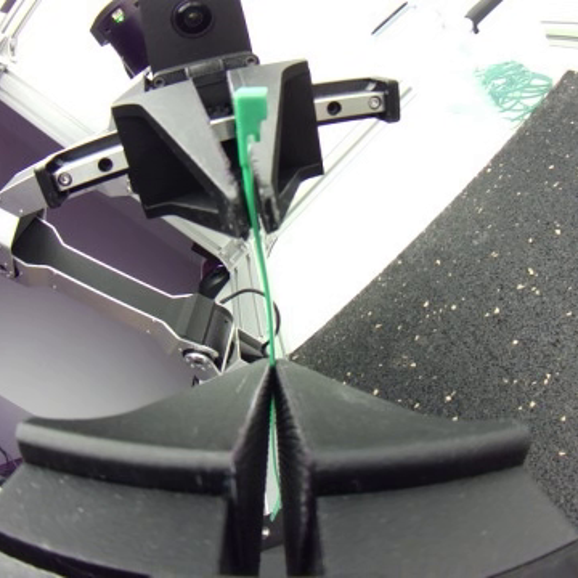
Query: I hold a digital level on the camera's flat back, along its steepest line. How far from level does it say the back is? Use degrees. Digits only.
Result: 60
